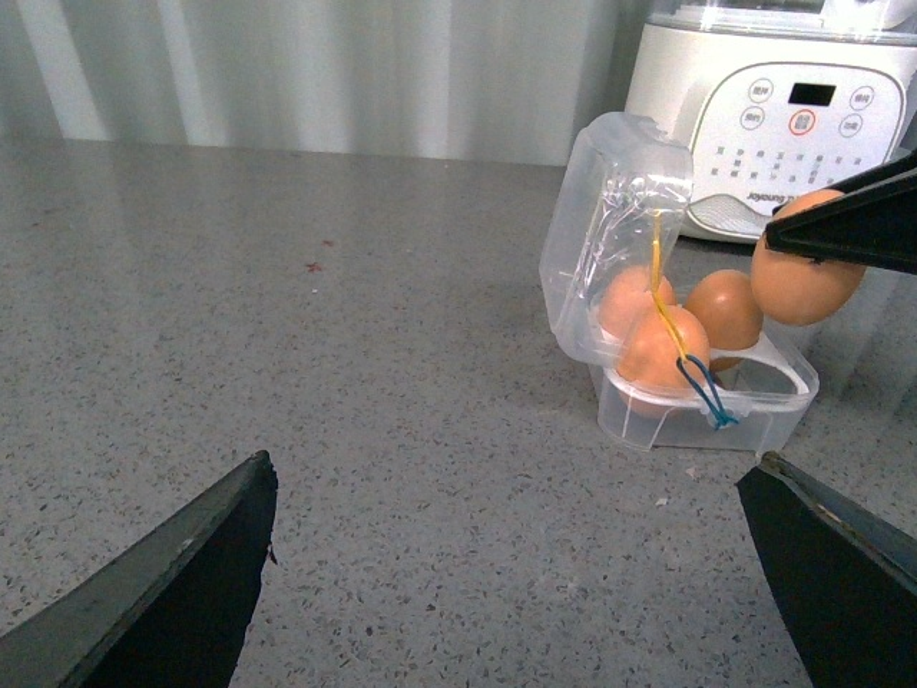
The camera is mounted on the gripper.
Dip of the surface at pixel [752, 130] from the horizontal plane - 90°
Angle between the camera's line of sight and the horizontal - 31°
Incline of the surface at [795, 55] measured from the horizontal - 66°
